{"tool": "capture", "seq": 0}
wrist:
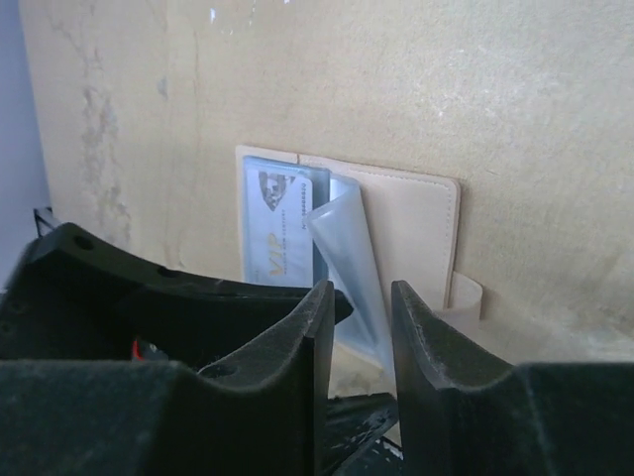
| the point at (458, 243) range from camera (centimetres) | 18 |
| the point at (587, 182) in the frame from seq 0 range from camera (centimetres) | 14 |
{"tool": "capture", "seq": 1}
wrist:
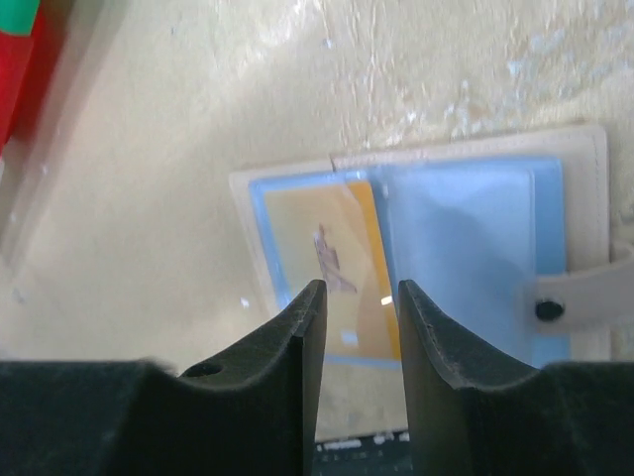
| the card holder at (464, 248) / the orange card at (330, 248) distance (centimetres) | 6 |
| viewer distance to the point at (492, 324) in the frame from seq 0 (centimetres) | 18 |
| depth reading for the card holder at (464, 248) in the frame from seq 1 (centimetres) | 17 |
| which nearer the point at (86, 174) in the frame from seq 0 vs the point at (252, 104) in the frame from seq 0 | point at (252, 104) in the frame from seq 0 |
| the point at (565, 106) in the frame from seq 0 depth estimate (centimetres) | 14 |
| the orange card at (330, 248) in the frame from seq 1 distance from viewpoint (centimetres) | 19 |
